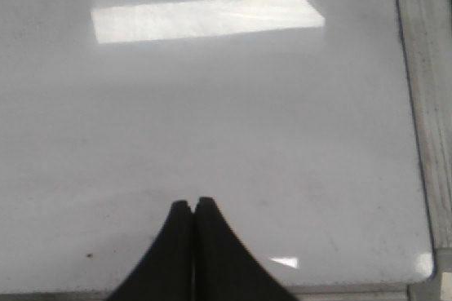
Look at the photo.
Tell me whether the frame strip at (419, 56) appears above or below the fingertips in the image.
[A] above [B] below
[A]

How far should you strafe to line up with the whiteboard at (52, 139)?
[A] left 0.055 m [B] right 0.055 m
[A]

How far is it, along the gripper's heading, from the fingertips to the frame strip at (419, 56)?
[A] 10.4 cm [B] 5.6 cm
[B]

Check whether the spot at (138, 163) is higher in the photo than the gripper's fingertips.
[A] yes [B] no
[A]

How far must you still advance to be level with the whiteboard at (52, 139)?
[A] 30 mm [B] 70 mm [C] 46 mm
[C]

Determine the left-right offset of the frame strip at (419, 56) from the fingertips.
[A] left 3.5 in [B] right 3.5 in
[B]

